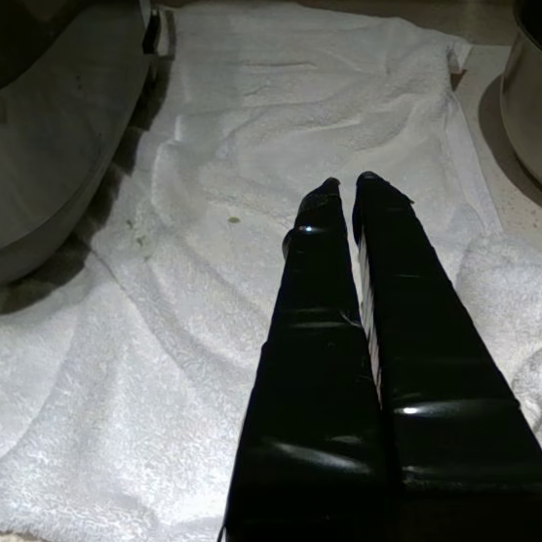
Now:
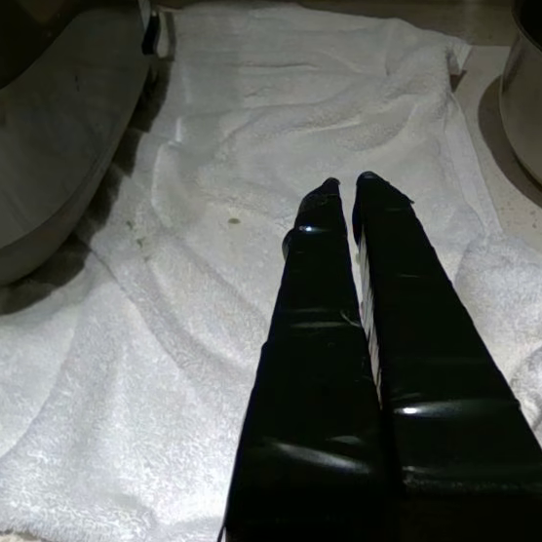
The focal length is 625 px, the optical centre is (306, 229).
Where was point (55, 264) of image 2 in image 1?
[55, 263]
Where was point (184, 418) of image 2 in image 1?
[185, 418]
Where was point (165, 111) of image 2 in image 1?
[165, 110]
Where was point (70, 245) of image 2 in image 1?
[70, 244]
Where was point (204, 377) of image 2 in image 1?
[204, 377]
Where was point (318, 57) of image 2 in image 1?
[318, 56]
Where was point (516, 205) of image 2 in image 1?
[516, 205]
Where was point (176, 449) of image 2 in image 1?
[177, 450]
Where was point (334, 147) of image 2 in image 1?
[335, 146]
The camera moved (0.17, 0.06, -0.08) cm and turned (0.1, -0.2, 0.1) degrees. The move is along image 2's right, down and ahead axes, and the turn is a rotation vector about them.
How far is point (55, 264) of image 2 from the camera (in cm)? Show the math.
Same point in image 1: (55, 263)
Lens distortion: small
Without the rotation = (55, 263) rotated by (-0.1, 0.2, -0.1) degrees = (58, 264)
Disparity in x = 58 - 55 = 3 px, too small to triangulate
Estimated depth ≈ 41.1 cm
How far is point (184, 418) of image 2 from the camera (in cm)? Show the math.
Same point in image 1: (185, 418)
Lens distortion: small
Without the rotation = (185, 418) rotated by (-0.1, 0.2, -0.1) degrees = (188, 419)
Disparity in x = 188 - 184 = 4 px, too small to triangulate
Estimated depth ≈ 33.3 cm
